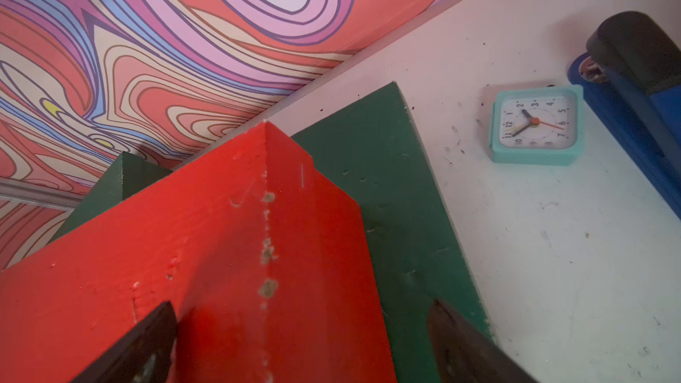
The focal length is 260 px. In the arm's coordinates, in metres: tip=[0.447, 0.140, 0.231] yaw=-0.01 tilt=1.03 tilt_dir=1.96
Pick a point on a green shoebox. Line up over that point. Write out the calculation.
Green shoebox: at (399, 185)
Spot straight below the gripper: (306, 315)
Error right in the image ≈ 0.022 m
Error up in the image ≈ 0.073 m
Image right, in the arm's axes = (cos(yaw), sin(yaw)) = (cos(-0.01), sin(-0.01)) = (1.000, -0.010)
Image up, in the arm's axes = (-sin(yaw), cos(yaw)) = (0.010, 1.000)
Move = error right · image right + error up · image up = 0.022 · (1.000, -0.010) + 0.073 · (0.010, 1.000) = (0.023, 0.073) m
Target = tip + move = (0.447, 0.140) + (0.023, 0.073) = (0.470, 0.213) m
Distance to move = √(0.023² + 0.073²) = 0.077 m
Lined up before the move (within 0.02 m)? 0.077 ≥ 0.02, so no
